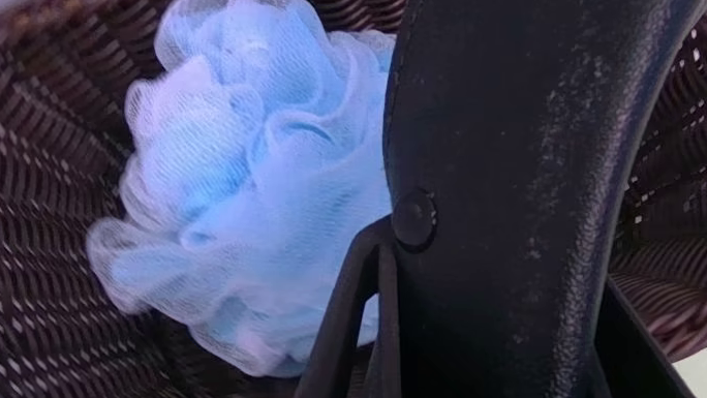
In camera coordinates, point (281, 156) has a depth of 23 centimeters.
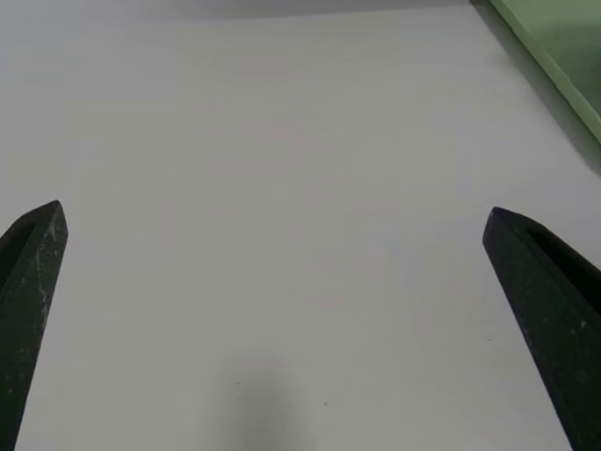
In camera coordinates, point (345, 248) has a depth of 26 centimeters.
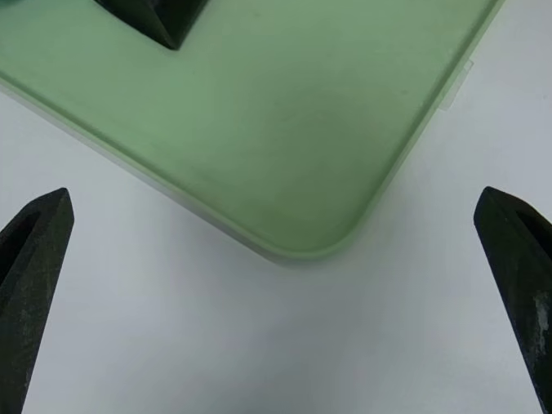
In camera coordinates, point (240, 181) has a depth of 28 centimeters.
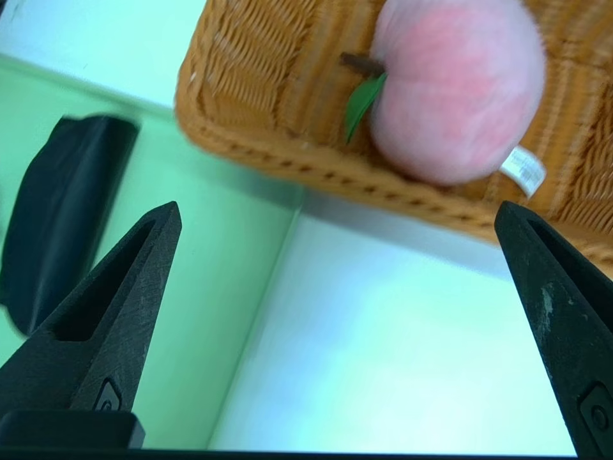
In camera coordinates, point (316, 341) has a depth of 30 centimeters.
